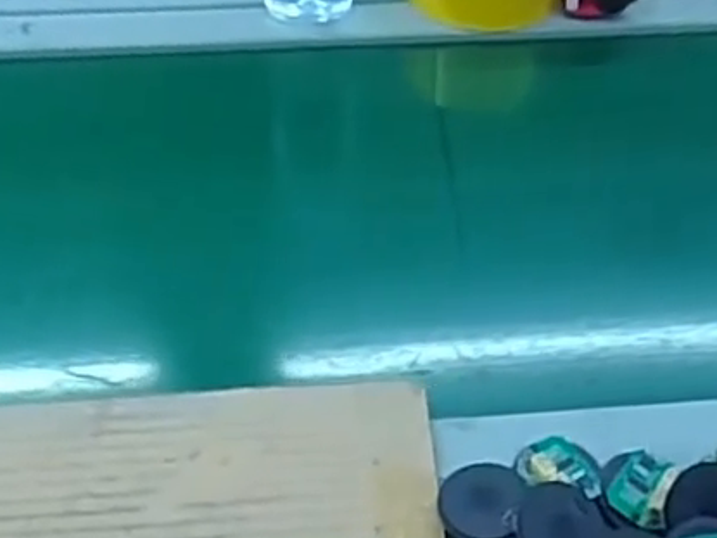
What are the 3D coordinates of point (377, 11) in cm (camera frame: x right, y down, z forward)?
(1.3, -17.3, 70.7)

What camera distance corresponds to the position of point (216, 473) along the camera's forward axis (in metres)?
0.455

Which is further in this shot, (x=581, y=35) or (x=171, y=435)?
(x=581, y=35)

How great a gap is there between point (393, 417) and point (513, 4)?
34.1 cm

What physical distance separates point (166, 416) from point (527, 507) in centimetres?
16.5

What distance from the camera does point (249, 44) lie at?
0.710 metres

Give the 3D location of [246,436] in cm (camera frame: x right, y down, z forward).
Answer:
(-4.9, 7.3, 46.7)

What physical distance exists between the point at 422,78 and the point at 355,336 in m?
0.472

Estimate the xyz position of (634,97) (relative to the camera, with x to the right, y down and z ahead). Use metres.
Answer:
(0.215, -0.133, 0.815)

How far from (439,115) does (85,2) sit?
27.1 centimetres

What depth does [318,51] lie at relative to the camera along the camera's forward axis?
0.727 metres

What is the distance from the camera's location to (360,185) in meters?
0.902

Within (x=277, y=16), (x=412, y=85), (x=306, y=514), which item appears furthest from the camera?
(x=412, y=85)

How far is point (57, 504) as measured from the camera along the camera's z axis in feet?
1.458

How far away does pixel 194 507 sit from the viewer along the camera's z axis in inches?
17.51

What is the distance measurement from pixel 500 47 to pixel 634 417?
0.344 m

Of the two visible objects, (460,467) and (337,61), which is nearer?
(460,467)

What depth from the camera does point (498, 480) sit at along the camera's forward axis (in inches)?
17.33

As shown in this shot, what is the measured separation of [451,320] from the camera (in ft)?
3.770

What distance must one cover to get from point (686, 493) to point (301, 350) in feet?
2.710

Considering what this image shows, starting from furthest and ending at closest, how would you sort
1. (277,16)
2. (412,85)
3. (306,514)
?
1. (412,85)
2. (277,16)
3. (306,514)

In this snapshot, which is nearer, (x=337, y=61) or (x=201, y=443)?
(x=201, y=443)

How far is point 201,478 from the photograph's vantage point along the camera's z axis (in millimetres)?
454
